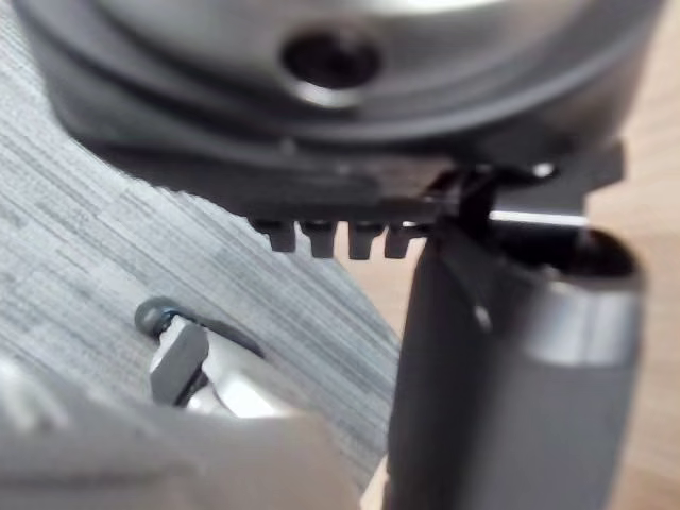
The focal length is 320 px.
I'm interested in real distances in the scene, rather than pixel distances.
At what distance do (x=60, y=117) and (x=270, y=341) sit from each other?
0.50m

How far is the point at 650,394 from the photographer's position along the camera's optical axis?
23.2 centimetres

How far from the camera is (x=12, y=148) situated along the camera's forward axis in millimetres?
411

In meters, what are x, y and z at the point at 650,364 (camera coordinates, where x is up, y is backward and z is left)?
(-0.060, -0.216, -0.205)

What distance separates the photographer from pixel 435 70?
4.2 cm

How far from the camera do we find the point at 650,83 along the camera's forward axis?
0.12m

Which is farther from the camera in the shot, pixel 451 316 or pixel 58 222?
pixel 58 222

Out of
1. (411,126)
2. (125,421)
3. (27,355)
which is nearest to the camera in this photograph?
(411,126)

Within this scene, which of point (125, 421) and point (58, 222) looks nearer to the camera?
point (125, 421)

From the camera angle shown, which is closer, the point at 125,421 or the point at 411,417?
the point at 411,417

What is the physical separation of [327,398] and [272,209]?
1.763ft

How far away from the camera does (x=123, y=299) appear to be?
1.481 ft

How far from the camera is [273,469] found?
4.64 inches

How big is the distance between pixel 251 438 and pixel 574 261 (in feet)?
0.37

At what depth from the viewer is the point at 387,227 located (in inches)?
4.36

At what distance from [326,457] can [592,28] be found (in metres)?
0.18

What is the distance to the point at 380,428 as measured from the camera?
0.58m

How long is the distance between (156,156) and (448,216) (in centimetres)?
5.0

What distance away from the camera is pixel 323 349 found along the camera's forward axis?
0.55m

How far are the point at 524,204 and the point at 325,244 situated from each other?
0.08 m

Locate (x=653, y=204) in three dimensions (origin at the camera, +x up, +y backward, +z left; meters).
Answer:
(0.035, -0.153, -0.147)

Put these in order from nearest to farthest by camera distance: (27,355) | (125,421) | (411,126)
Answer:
1. (411,126)
2. (125,421)
3. (27,355)

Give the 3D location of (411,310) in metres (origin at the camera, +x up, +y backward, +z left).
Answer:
(-0.007, -0.068, -0.012)
